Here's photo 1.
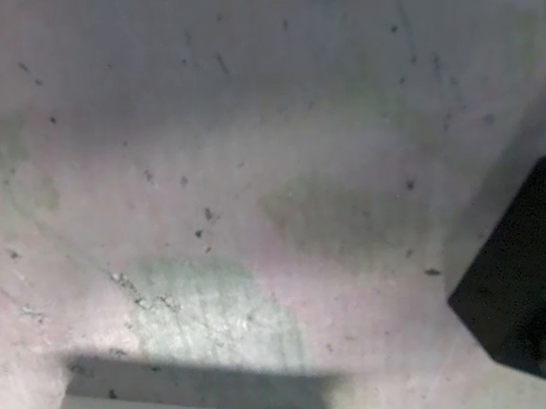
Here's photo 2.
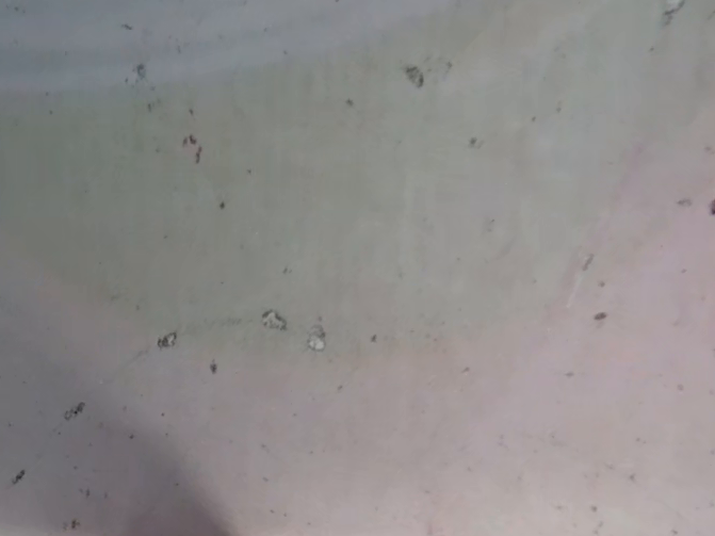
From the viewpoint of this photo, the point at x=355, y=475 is 143 mm away.
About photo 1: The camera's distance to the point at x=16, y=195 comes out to 93 mm.
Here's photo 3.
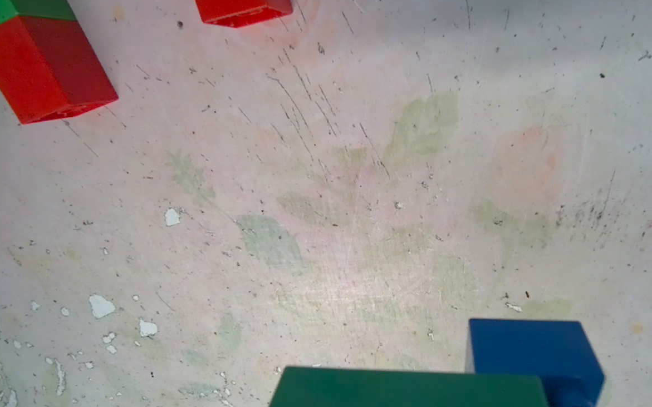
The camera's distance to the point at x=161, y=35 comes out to 234 mm.
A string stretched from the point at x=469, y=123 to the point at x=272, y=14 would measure 114 mm.
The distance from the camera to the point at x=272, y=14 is 208 mm.
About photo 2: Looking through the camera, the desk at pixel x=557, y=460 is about 152 mm away.
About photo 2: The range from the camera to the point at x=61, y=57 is 136 mm.
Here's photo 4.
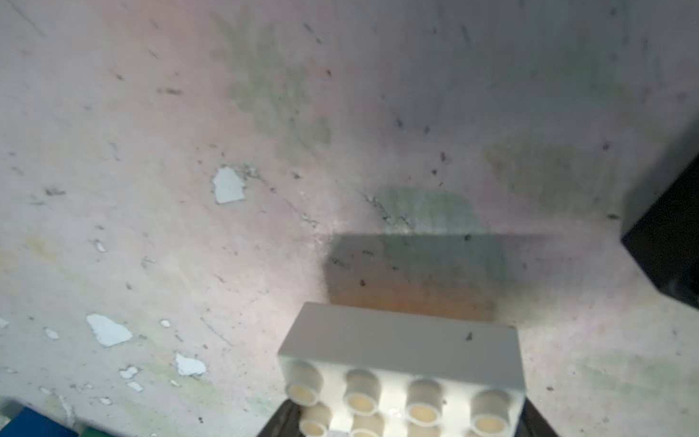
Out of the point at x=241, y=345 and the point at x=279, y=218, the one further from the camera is the point at x=241, y=345.
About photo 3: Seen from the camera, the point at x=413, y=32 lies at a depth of 196 mm.
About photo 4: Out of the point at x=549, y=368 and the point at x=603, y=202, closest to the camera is the point at x=603, y=202.
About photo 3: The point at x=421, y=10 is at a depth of 192 mm.
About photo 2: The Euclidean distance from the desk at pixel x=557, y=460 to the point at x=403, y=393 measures 33 mm.
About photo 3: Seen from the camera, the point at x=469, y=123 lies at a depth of 201 mm.
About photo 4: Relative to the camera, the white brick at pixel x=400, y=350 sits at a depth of 80 mm.
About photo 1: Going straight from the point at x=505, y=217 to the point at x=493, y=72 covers 26 mm.
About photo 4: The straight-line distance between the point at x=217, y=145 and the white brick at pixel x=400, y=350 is 72 mm.
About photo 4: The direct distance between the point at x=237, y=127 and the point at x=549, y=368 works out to 126 mm.
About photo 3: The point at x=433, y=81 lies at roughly 200 mm from the camera.
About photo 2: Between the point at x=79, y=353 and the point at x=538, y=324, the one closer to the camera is the point at x=79, y=353.
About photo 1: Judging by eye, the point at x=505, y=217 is 108 mm from the camera.
